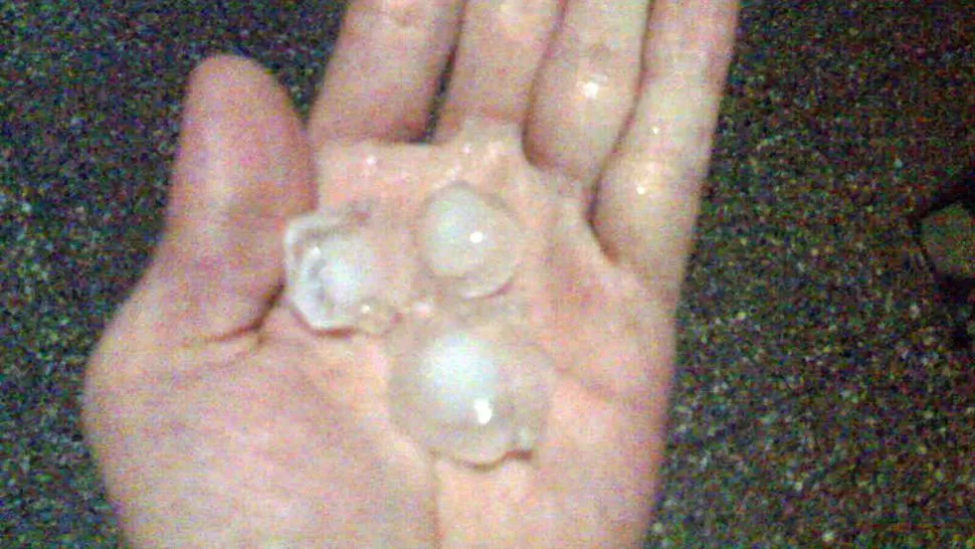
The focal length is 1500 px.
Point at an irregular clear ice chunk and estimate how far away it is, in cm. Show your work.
Location: (335, 271)
Opposite edges: (314, 212), (354, 327)
Size in the image = sqrt((354 - 314)^2 + (327 - 212)^2) = 122 px
Actual size ≈ 2.5 cm
Depth = focal length * actual size / size in the image = 1500 * 2.5 / 122 = 30.7 cm
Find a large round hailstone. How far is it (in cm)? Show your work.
Location: (469, 389)
Opposite edges: (393, 369), (548, 409)
Size in the image = sqrt((548 - 393)^2 + (409 - 369)^2) = 160 px
Actual size ≈ 3.3 cm
Depth = focal length * actual size / size in the image = 1500 * 3.3 / 160 = 30.9 cm
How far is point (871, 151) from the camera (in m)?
0.40
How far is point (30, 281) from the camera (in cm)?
37.7
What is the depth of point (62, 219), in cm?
38.0
